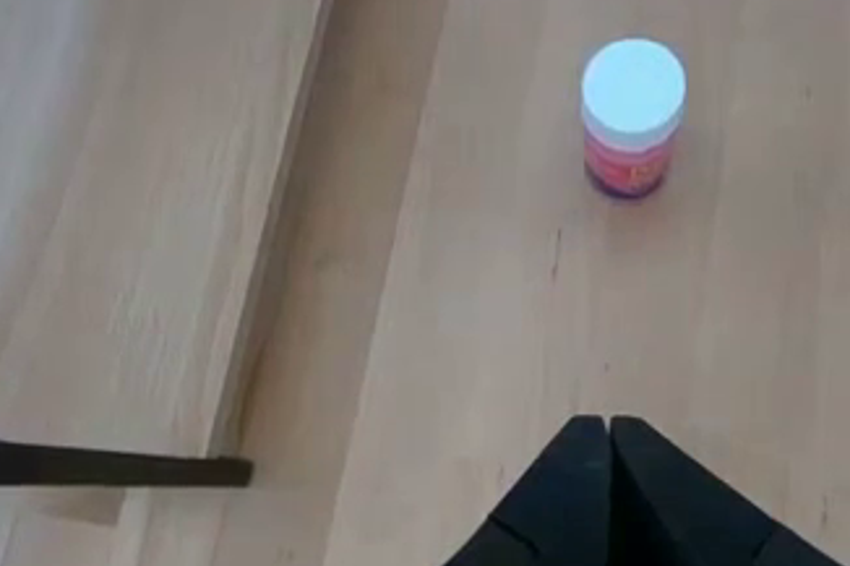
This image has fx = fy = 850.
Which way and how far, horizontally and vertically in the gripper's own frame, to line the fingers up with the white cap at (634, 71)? 2.9 cm right, 3.2 cm up
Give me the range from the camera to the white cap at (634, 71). 31.7 cm
